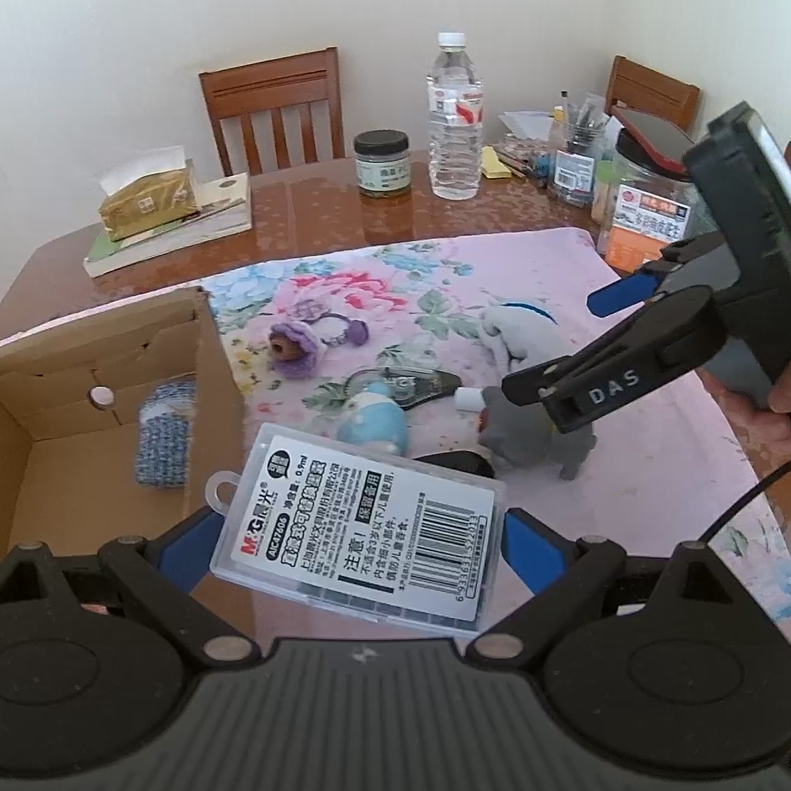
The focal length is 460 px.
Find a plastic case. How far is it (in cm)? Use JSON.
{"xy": [459, 510], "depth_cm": 13.9}
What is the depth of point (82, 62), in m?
0.845
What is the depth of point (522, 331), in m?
0.306
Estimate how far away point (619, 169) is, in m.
0.346
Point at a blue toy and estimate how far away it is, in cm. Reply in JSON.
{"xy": [373, 421], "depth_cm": 27.4}
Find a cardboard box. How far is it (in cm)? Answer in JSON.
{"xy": [20, 460], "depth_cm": 31.5}
